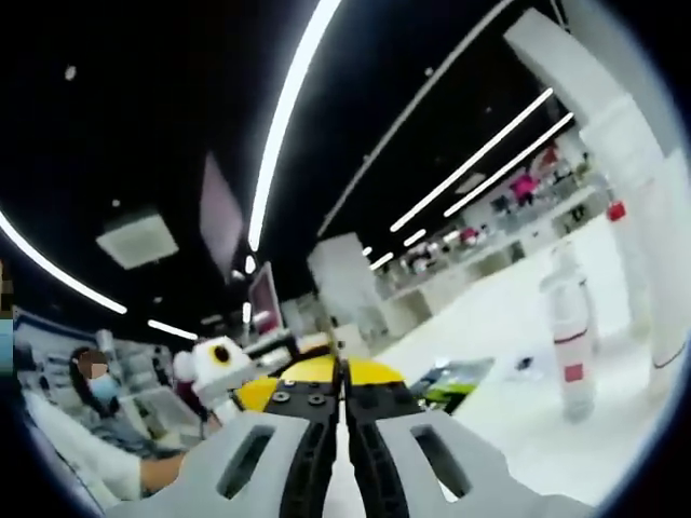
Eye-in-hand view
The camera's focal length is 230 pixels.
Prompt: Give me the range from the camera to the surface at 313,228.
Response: Roughly 4.642m

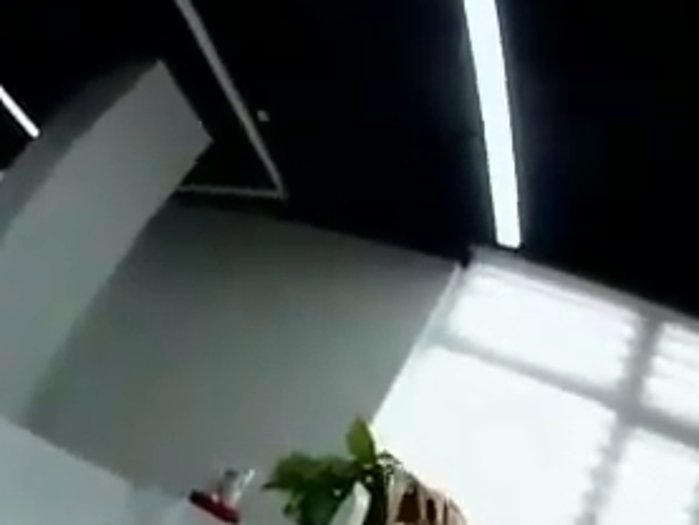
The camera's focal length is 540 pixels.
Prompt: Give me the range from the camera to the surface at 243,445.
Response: Roughly 2.602m

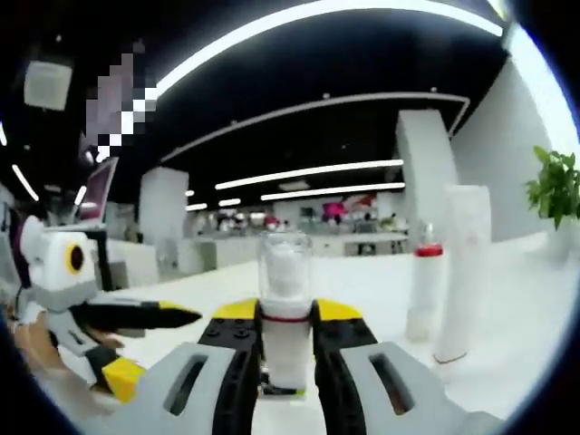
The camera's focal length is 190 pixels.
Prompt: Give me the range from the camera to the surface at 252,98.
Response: Roughly 2.481m

